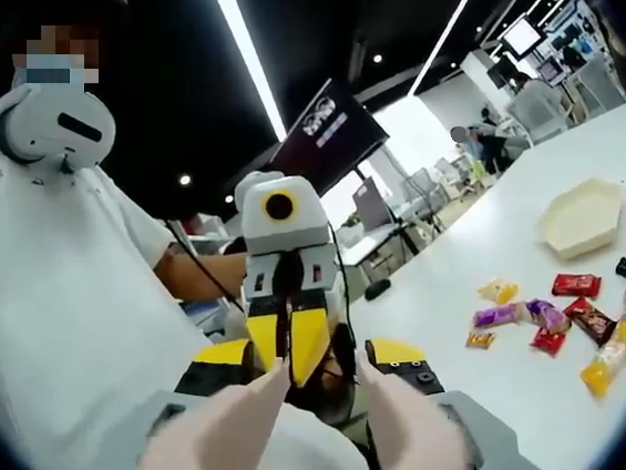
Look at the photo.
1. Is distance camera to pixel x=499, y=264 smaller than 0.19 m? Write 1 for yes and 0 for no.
0
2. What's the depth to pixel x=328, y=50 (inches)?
96.7 in.
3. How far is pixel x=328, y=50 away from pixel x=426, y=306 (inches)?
131.2 in.
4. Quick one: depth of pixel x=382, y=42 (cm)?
268.0 cm.
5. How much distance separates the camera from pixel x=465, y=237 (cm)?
59.6 cm.
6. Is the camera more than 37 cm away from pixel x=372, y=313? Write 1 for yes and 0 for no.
1
